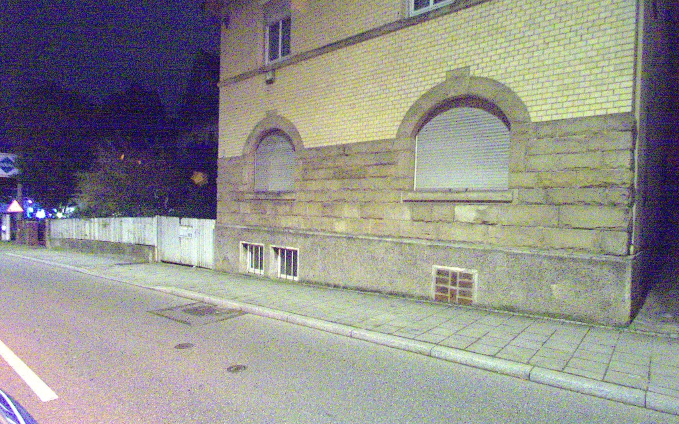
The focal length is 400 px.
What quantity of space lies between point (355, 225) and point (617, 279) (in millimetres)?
4212

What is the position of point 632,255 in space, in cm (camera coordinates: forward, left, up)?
(498, -362, -52)

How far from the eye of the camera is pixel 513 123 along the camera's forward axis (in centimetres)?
612

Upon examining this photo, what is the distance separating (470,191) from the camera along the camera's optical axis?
6254 mm

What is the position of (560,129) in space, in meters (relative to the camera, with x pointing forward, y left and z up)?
(5.50, -3.02, 1.09)

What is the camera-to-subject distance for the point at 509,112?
19.8 feet

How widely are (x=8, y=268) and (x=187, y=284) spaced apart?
30.4 feet

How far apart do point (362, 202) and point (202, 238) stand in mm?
5916

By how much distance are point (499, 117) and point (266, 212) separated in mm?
5559

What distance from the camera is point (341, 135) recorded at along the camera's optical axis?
26.4ft

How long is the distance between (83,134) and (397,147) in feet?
96.8

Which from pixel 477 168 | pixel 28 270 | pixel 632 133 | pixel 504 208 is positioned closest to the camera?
pixel 632 133

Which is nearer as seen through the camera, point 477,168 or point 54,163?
point 477,168

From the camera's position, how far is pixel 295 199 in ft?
29.2

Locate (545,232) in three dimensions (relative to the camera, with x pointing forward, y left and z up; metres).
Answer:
(5.62, -2.88, -0.28)

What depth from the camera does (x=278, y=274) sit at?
9500mm

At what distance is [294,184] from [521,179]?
16.6 ft

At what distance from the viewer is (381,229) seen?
7.40 metres

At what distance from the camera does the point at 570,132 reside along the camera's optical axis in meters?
5.43

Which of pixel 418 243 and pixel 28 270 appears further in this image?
pixel 28 270

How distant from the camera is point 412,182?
7.09 meters

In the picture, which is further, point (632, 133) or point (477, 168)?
point (477, 168)

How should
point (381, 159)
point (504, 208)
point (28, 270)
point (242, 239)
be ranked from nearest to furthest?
point (504, 208)
point (381, 159)
point (242, 239)
point (28, 270)
